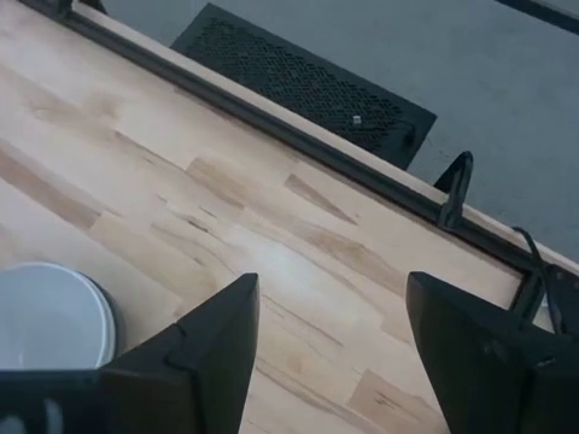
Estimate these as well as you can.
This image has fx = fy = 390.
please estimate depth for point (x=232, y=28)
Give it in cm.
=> Roughly 90.3 cm from the viewpoint.
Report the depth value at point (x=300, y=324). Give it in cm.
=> It's 43.8 cm away.
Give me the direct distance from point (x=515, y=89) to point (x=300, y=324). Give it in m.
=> That's roughly 1.467 m.
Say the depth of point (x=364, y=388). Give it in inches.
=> Roughly 16.4 in.
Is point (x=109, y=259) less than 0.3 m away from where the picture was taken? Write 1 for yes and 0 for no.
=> 0
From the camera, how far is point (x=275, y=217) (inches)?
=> That's 18.8 in.
